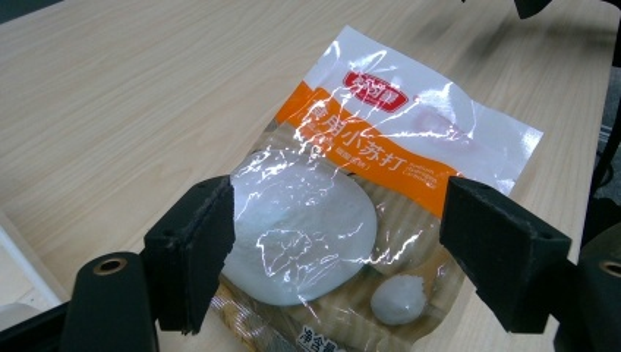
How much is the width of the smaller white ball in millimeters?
about 26 mm
